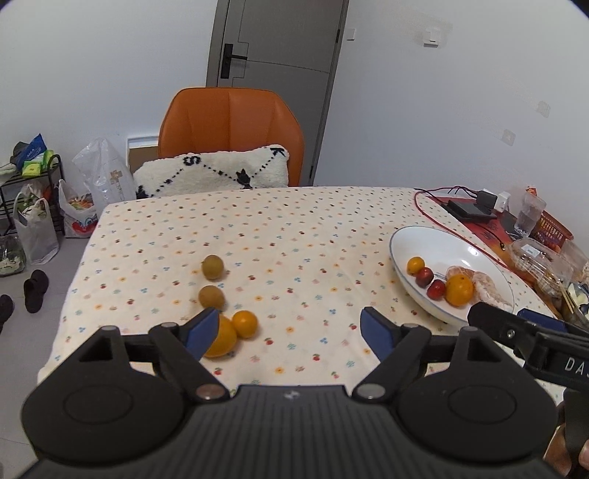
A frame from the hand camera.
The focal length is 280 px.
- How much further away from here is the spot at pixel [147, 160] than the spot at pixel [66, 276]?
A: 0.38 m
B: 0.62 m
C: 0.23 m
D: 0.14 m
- A
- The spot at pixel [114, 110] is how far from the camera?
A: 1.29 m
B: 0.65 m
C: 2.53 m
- A
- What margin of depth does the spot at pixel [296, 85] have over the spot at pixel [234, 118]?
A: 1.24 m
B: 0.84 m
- B
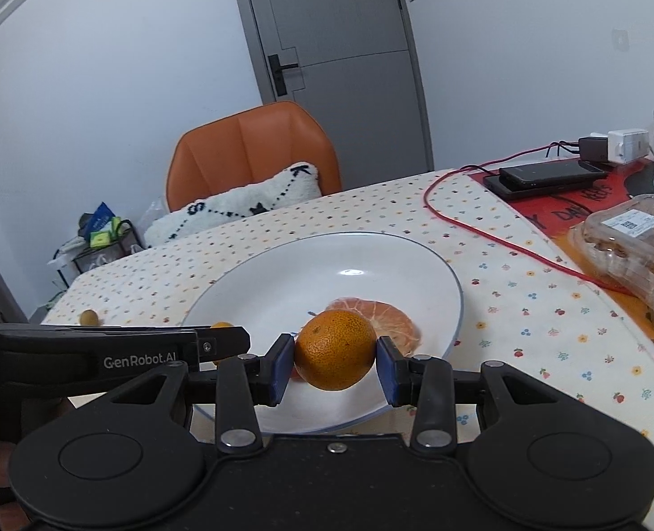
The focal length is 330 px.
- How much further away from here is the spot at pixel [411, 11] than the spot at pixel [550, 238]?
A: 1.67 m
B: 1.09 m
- B
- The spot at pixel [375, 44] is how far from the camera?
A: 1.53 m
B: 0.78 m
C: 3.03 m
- A
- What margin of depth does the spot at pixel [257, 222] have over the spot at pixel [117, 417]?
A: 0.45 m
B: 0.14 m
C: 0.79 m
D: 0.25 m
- A
